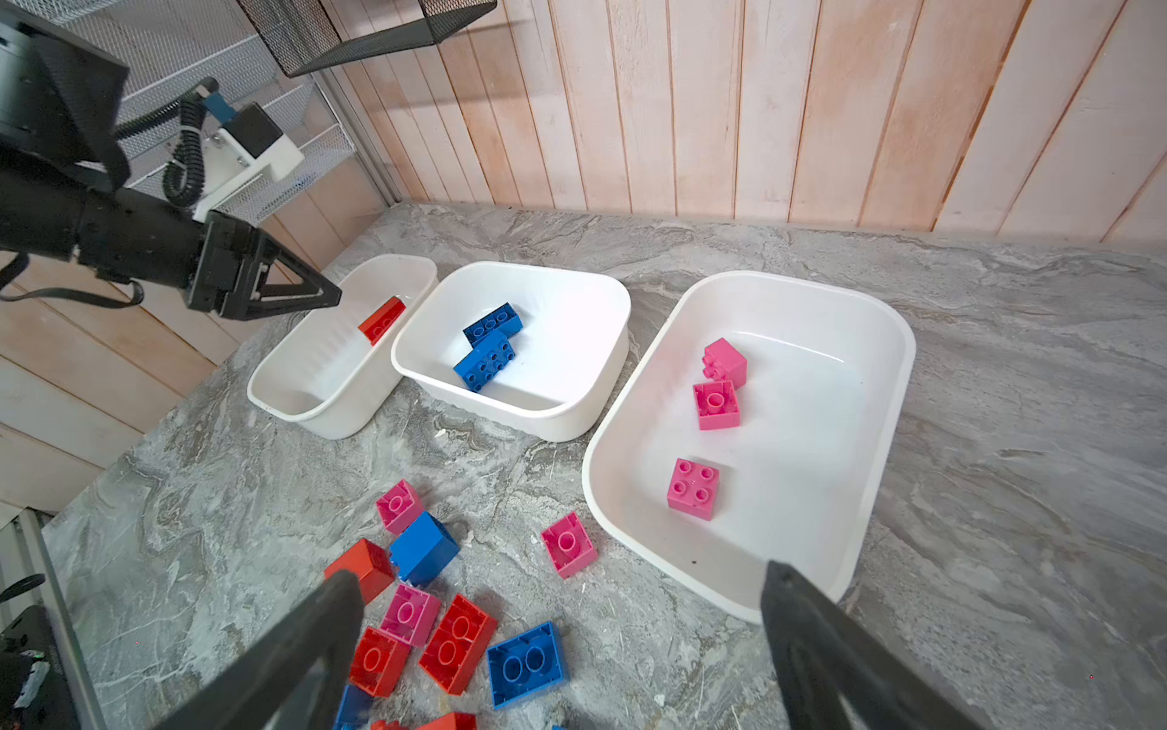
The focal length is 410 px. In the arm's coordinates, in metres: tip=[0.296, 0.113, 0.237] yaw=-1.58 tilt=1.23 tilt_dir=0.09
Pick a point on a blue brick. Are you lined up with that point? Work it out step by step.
Blue brick: pixel (529, 667)
Where the gripper would land, going straight down: (654, 697)
Gap right in the picture ≈ -0.075 m
Gap up in the picture ≈ 0.015 m
Picture right, in the arm's axes = (cos(yaw), sin(yaw)) = (cos(-1.58), sin(-1.58)) = (-0.009, -1.000)
Picture up, in the arm's axes = (-sin(yaw), cos(yaw)) = (1.000, -0.009)
Move = gap right * picture right + gap up * picture up = -0.075 * (-0.009, -1.000) + 0.015 * (1.000, -0.009) = (0.016, 0.075) m
New position = tip + move = (0.296, 0.113) + (0.016, 0.075) = (0.312, 0.188) m
Length of the move = sqrt(0.016^2 + 0.075^2) = 0.077 m
Lined up (within 0.02 m)? 0.077 >= 0.02, so no
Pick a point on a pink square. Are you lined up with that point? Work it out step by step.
Pink square: pixel (695, 477)
Where the gripper would land, going straight down: (654, 697)
Gap right in the picture ≈ 0.054 m
Gap up in the picture ≈ 0.119 m
Picture right, in the arm's axes = (cos(yaw), sin(yaw)) = (cos(-1.58), sin(-1.58)) = (-0.009, -1.000)
Picture up, in the arm's axes = (-sin(yaw), cos(yaw)) = (1.000, -0.009)
Move = gap right * picture right + gap up * picture up = 0.054 * (-0.009, -1.000) + 0.119 * (1.000, -0.009) = (0.119, -0.055) m
New position = tip + move = (0.296, 0.113) + (0.119, -0.055) = (0.415, 0.058) m
Length of the move = sqrt(0.119^2 + (-0.055)^2) = 0.131 m
Lined up (within 0.02 m)? 0.131 >= 0.02, so no
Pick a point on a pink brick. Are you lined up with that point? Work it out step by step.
Pink brick: pixel (399, 508)
Where the gripper would land, going straight down: (654, 697)
Gap right in the picture ≈ -0.202 m
Gap up in the picture ≈ 0.132 m
Picture right, in the arm's axes = (cos(yaw), sin(yaw)) = (cos(-1.58), sin(-1.58)) = (-0.009, -1.000)
Picture up, in the arm's axes = (-sin(yaw), cos(yaw)) = (1.000, -0.009)
Move = gap right * picture right + gap up * picture up = -0.202 * (-0.009, -1.000) + 0.132 * (1.000, -0.009) = (0.134, 0.201) m
New position = tip + move = (0.296, 0.113) + (0.134, 0.201) = (0.430, 0.314) m
Length of the move = sqrt(0.134^2 + 0.201^2) = 0.242 m
Lined up (within 0.02 m)? 0.242 >= 0.02, so no
